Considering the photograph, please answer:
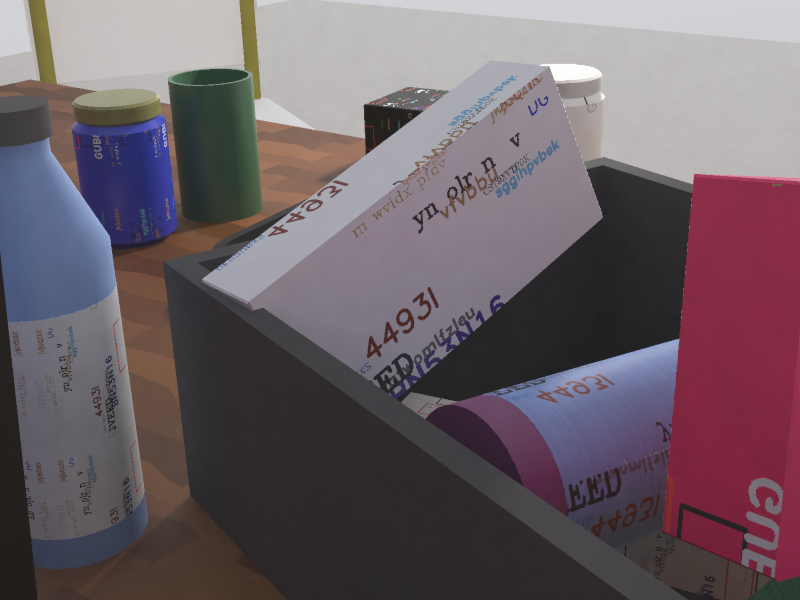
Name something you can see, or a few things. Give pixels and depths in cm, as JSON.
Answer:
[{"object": "bottle", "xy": [65, 353], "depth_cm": 45.1}, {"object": "mug", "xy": [216, 144], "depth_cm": 88.1}]

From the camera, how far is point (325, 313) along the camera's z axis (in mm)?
458

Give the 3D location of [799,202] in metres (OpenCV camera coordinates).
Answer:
(0.096, -0.023, 0.269)

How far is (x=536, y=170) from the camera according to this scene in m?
0.51

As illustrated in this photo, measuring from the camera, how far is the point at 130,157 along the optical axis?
824 millimetres

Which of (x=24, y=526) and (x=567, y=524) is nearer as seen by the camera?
(x=567, y=524)

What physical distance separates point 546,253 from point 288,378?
0.17 meters

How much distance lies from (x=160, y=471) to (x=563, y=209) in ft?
0.77

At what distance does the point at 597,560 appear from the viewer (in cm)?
28.5

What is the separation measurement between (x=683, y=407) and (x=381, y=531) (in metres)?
0.12

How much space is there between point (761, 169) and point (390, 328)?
2.98 m

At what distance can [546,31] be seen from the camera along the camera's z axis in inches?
213.27

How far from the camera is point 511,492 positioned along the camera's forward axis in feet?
1.03

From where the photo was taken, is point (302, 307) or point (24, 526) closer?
point (24, 526)

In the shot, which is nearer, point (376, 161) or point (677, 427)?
point (677, 427)

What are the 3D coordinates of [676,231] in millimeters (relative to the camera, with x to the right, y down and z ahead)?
(141, -35, 573)

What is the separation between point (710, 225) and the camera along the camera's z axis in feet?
0.96

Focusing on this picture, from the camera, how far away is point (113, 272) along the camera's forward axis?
1.540 ft
